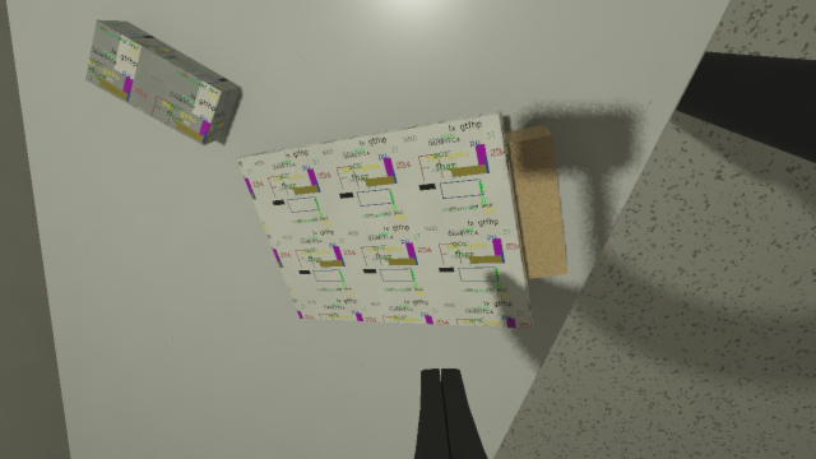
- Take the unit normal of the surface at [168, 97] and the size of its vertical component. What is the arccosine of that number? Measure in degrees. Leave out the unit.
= 0
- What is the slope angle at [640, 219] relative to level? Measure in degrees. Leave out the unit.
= 0
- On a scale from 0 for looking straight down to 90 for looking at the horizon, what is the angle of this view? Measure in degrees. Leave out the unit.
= 26
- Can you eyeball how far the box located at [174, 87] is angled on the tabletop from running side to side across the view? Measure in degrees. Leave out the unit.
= 29
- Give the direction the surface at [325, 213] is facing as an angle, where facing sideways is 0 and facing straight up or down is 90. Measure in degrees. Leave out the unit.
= 76
